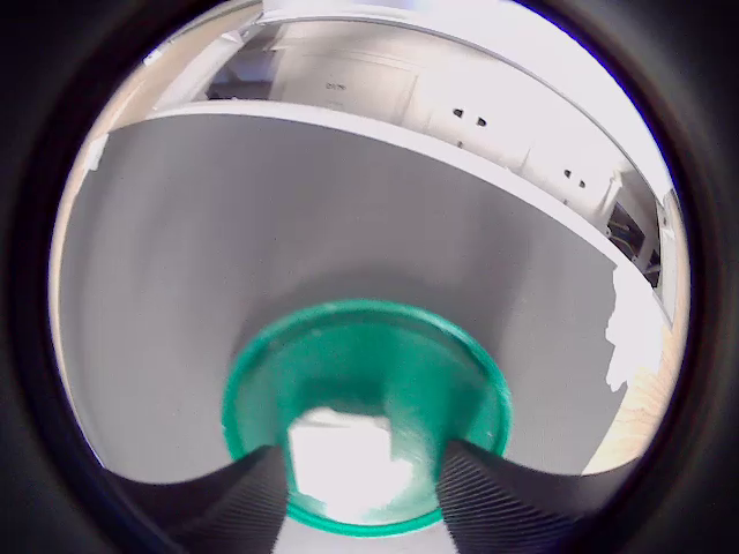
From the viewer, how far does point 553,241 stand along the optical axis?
0.270ft

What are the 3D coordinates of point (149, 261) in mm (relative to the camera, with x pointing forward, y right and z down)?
(83, -76, -9)

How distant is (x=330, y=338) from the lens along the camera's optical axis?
0.080 metres

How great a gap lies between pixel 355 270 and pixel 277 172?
0.117ft

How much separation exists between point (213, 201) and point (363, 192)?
0.045 meters

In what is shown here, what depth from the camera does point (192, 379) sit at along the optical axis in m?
0.082

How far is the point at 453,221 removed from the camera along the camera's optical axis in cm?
8.2

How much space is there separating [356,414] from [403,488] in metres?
0.032

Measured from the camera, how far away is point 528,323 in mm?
82

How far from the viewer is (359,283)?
8.2cm

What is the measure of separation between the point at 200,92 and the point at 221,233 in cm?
8.1

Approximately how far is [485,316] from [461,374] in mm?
16

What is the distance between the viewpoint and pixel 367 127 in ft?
0.274

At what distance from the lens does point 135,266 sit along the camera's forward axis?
0.083m

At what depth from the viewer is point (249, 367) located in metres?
0.079

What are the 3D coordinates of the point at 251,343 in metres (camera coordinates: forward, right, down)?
(0.077, -0.031, 0.015)

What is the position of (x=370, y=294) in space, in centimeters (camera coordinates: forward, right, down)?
(8.2, -0.1, 0.2)

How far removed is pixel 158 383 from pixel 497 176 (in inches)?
5.13
